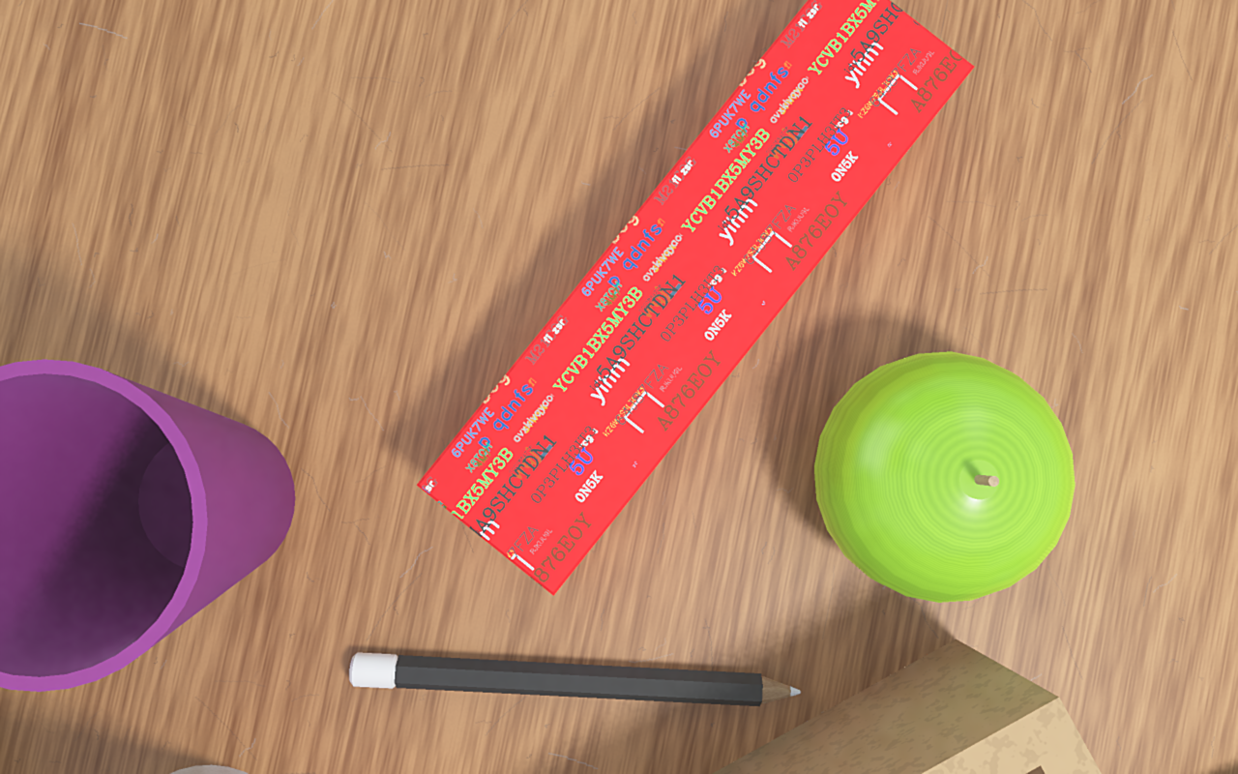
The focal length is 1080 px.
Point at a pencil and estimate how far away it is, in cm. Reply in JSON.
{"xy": [565, 679], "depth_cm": 31.6}
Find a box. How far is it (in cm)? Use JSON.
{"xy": [692, 282], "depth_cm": 29.6}
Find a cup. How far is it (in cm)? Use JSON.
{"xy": [120, 518], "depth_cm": 31.2}
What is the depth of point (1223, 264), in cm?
33.3
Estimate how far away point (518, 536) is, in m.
0.292
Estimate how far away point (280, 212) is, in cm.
33.1
